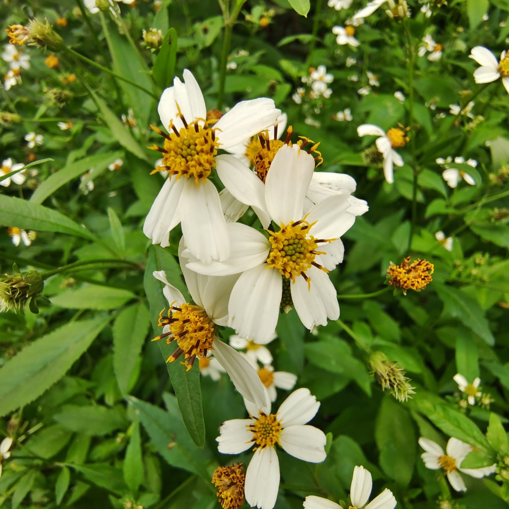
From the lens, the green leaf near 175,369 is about 82 millimetres away.
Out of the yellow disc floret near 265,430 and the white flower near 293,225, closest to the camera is the white flower.
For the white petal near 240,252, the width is 9 millimetres.
